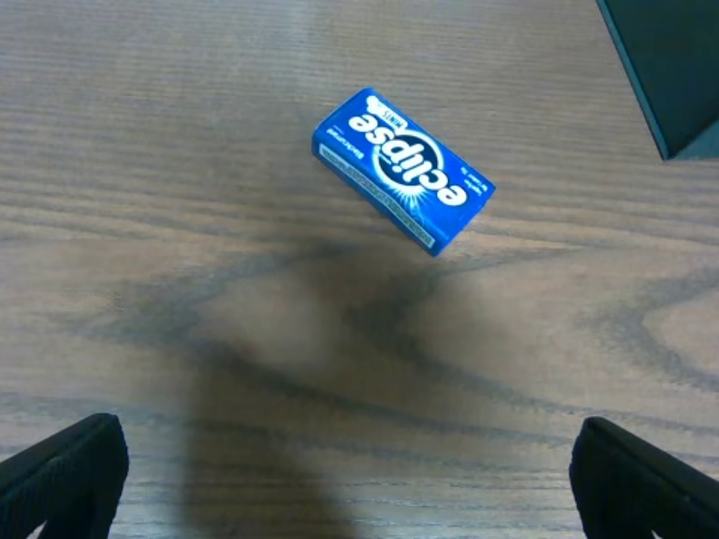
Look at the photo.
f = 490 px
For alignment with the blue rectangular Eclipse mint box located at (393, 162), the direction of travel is right.
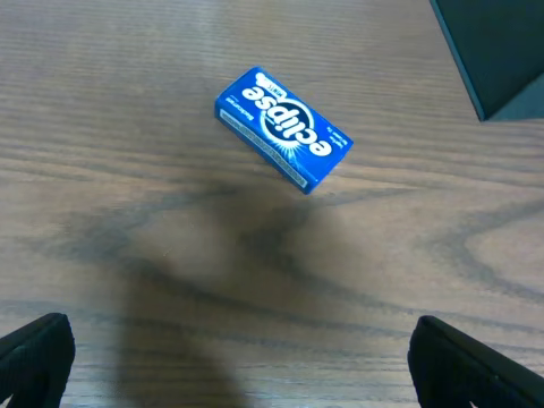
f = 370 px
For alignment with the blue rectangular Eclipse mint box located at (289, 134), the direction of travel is right.
